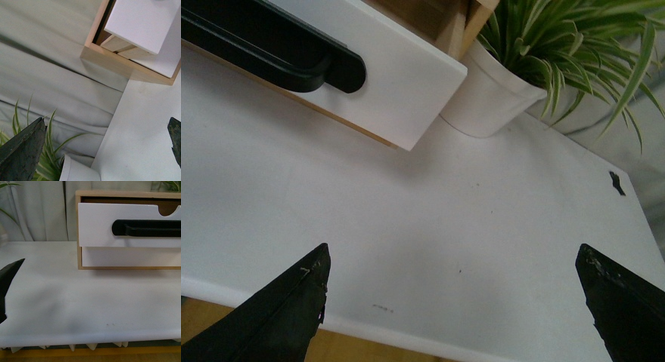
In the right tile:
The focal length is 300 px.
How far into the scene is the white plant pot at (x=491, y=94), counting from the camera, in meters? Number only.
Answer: 0.409
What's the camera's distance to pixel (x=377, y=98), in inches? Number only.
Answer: 7.9
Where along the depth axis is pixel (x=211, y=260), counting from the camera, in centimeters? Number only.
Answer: 23.4
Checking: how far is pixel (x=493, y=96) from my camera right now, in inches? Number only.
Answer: 16.2
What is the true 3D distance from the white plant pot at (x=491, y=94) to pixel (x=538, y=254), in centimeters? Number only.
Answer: 23.5
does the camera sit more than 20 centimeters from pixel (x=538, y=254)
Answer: Yes.
